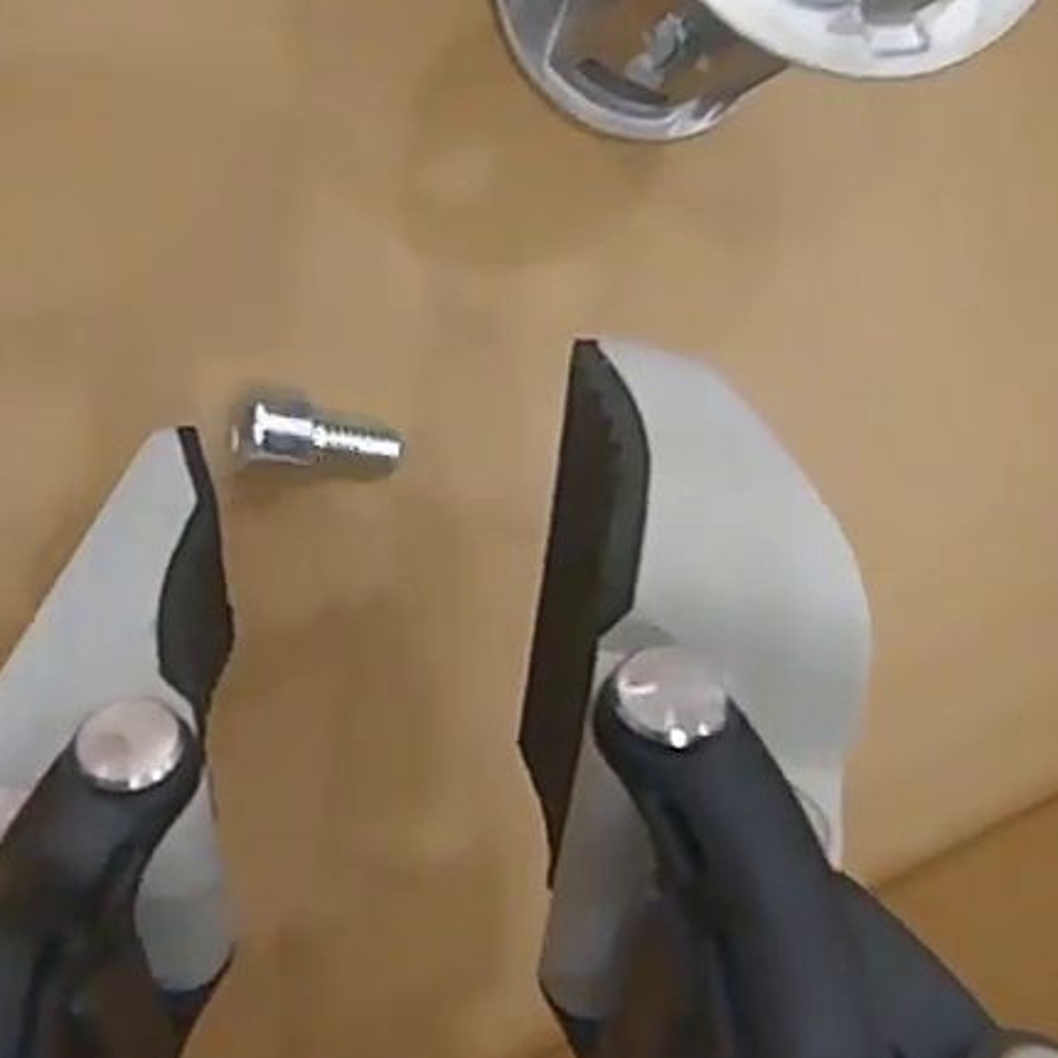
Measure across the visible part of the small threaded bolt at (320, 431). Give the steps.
Physical size ≈ 2.2 cm
Edges: (232, 421), (403, 442)
Size in the image = sqrt((403 - 232)^2 + (442 - 421)^2) = 172 px
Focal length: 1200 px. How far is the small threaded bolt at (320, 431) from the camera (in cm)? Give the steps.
Depth = focal length * physical size / size in the image = 1200 * 2.2 / 172 = 15.3 cm
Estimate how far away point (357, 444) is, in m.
0.152
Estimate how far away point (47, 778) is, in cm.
8.3
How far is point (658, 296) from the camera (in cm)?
17.0
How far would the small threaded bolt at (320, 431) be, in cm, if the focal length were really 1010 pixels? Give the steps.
Depth = focal length * physical size / size in the image = 1010 * 2.2 / 172 = 12.9 cm
